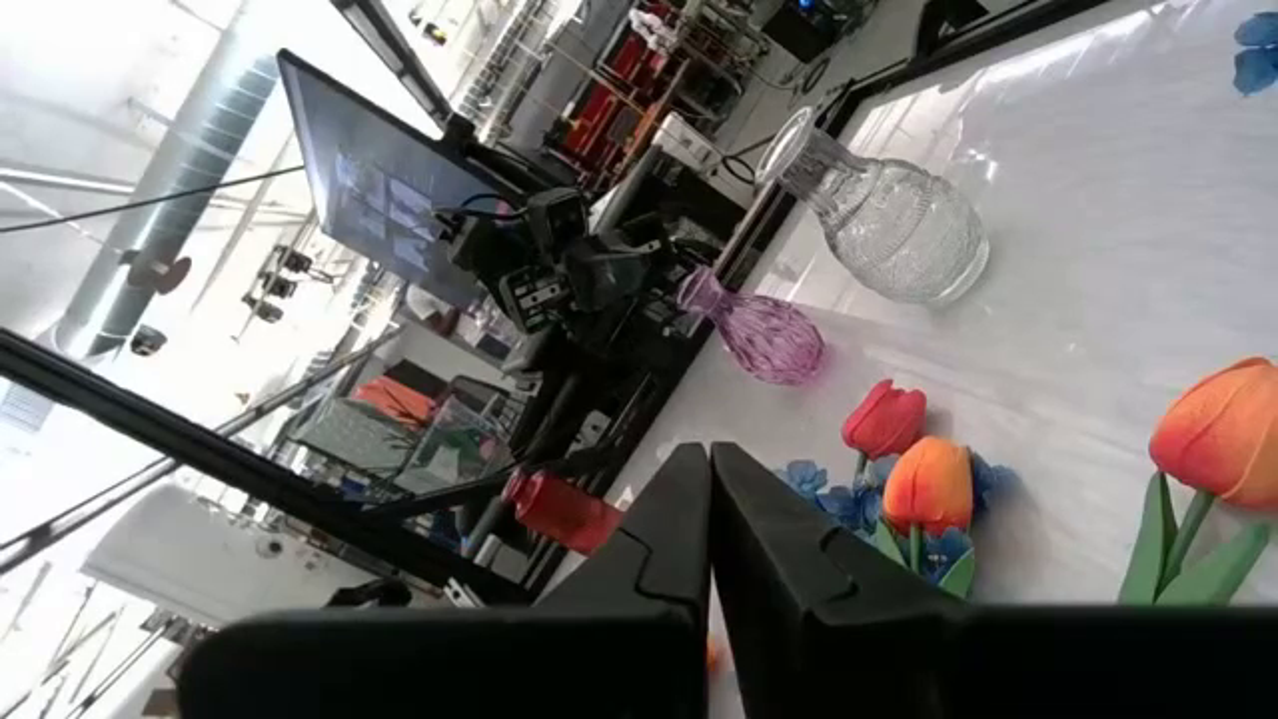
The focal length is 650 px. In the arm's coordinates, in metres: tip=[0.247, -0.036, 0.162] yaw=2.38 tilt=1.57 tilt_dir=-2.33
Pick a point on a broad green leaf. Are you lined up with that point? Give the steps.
Broad green leaf: pixel (1209, 580)
Spot straight below the gripper: below the image
Gap right in the image ~ 0.032 m
Gap up in the image ~ 0.051 m
Image right, in the arm's axes = (cos(yaw), sin(yaw)) = (cos(2.38), sin(2.38)) = (-0.724, 0.690)
Image up, in the arm's axes = (-sin(yaw), cos(yaw)) = (-0.690, -0.724)
Move = gap right * image right + gap up * image up = 0.032 * (-0.724, 0.690) + 0.051 * (-0.690, -0.724) = (-0.058, -0.015) m
Target = tip + move = (0.247, -0.036) + (-0.058, -0.015) = (0.189, -0.051) m
Distance to move = sqrt((-0.058)**2 + (-0.015)**2) = 0.060 m
Lined up (within 0.02 m)? 0.060 >= 0.02, so no
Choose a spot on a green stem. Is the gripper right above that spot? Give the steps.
Green stem: pixel (1205, 498)
Spot straight below the gripper: below the image
Gap right in the image ~ 0.049 m
Gap up in the image ~ 0.069 m
Image right, in the arm's axes = (cos(yaw), sin(yaw)) = (cos(2.38), sin(2.38)) = (-0.724, 0.690)
Image up, in the arm's axes = (-sin(yaw), cos(yaw)) = (-0.690, -0.724)
Move = gap right * image right + gap up * image up = 0.049 * (-0.724, 0.690) + 0.069 * (-0.690, -0.724) = (-0.083, -0.016) m
Target = tip + move = (0.247, -0.036) + (-0.083, -0.016) = (0.164, -0.052) m
Distance to move = sqrt((-0.083)**2 + (-0.016)**2) = 0.085 m
Lined up (within 0.02 m)? 0.085 >= 0.02, so no
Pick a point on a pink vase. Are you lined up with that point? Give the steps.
Pink vase: pixel (773, 340)
Spot straight below the gripper: below the image
Gap right in the image ~ -0.030 m
Gap up in the image ~ 0.342 m
Image right, in the arm's axes = (cos(yaw), sin(yaw)) = (cos(2.38), sin(2.38)) = (-0.724, 0.690)
Image up, in the arm's axes = (-sin(yaw), cos(yaw)) = (-0.690, -0.724)
Move = gap right * image right + gap up * image up = -0.030 * (-0.724, 0.690) + 0.342 * (-0.690, -0.724) = (-0.214, -0.268) m
Target = tip + move = (0.247, -0.036) + (-0.214, -0.268) = (0.033, -0.304) m
Distance to move = sqrt((-0.214)**2 + (-0.268)**2) = 0.343 m
Lined up (within 0.02 m)? 0.343 >= 0.02, so no
